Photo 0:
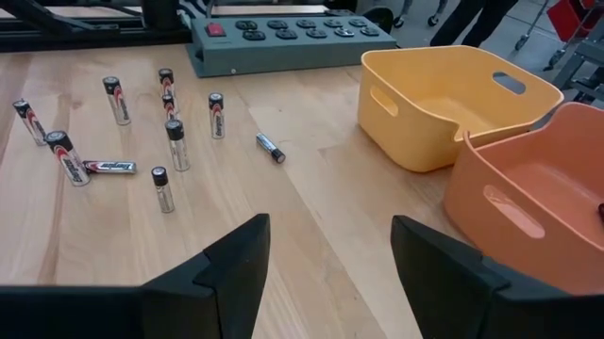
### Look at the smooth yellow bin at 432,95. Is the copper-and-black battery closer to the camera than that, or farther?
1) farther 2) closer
2) closer

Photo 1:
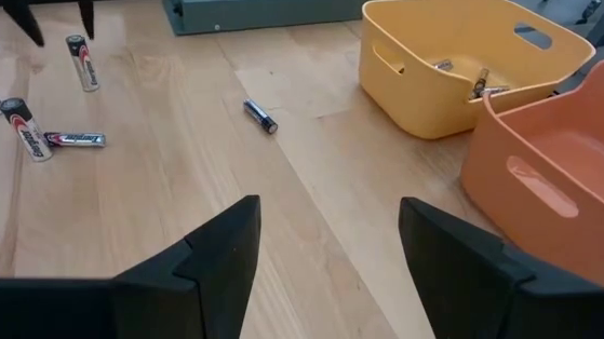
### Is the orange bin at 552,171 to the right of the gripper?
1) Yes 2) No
1) Yes

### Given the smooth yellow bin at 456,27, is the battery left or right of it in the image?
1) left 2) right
1) left

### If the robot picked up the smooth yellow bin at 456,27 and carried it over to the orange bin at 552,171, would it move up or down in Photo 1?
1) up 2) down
2) down

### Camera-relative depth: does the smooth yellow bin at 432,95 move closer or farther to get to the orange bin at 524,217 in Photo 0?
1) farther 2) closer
2) closer

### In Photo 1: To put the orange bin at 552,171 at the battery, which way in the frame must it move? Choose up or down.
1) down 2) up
2) up

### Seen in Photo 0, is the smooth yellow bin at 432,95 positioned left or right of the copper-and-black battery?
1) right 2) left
1) right

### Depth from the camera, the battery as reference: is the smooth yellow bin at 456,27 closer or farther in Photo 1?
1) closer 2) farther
2) farther

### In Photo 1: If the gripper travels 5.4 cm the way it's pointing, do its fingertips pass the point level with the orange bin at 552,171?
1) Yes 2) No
2) No

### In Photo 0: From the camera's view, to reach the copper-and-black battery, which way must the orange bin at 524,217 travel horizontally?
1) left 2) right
1) left

